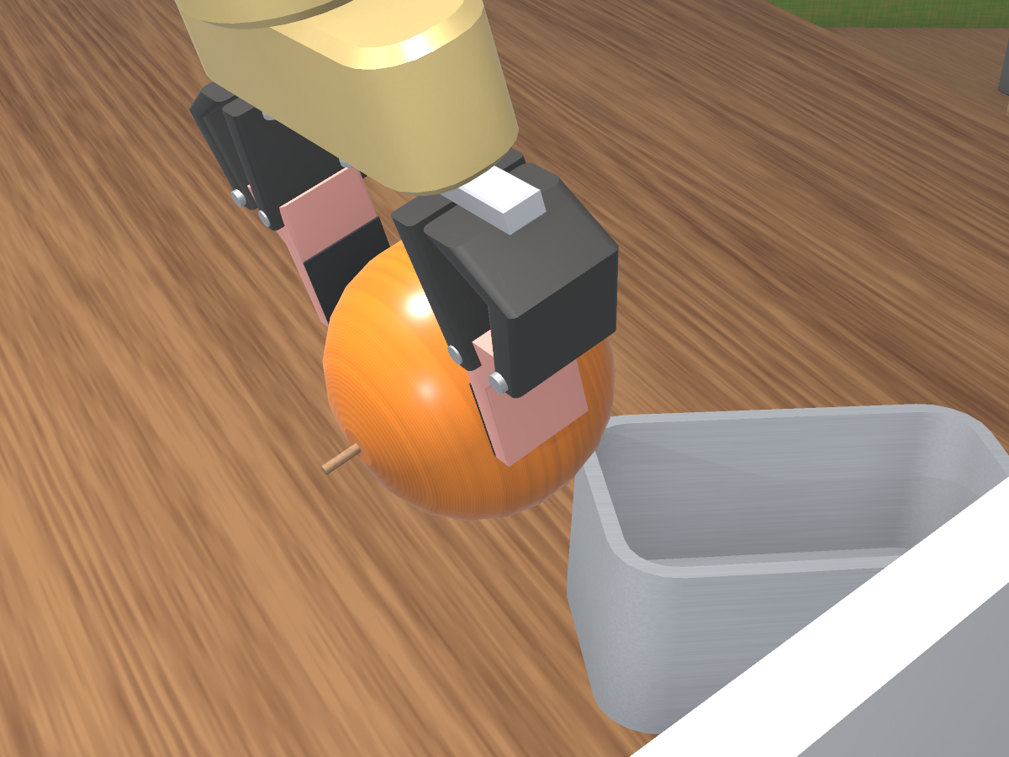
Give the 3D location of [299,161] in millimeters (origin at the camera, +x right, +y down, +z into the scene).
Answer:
(-50, -53, 371)

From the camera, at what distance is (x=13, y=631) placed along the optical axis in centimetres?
52.4

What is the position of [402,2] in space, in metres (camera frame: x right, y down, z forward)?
(-0.019, -0.070, 0.285)

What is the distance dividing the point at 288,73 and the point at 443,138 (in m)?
0.04

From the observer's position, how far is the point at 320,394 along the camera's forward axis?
66.4cm

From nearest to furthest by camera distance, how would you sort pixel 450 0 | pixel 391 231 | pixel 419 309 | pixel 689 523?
pixel 450 0 → pixel 419 309 → pixel 689 523 → pixel 391 231

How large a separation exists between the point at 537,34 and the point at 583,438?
2.575 ft

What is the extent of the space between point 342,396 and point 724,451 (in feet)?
0.72

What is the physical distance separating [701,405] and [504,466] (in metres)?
0.33

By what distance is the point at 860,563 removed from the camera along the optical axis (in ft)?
1.54

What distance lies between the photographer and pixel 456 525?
0.59 metres

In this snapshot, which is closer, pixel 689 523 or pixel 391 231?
pixel 689 523

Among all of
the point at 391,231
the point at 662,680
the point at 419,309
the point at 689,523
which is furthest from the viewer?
the point at 391,231

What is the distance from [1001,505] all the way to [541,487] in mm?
153

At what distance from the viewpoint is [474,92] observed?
28.3 cm

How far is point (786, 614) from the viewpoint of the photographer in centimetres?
47.4

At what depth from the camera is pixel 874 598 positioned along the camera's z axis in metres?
0.21

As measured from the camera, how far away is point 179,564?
559 millimetres

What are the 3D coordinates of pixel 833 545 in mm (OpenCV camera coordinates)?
(124, 63, 576)

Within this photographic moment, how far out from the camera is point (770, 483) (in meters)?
0.56

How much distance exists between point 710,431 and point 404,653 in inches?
5.21

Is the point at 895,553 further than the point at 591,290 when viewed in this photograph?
Yes

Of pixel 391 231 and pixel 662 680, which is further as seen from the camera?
pixel 391 231
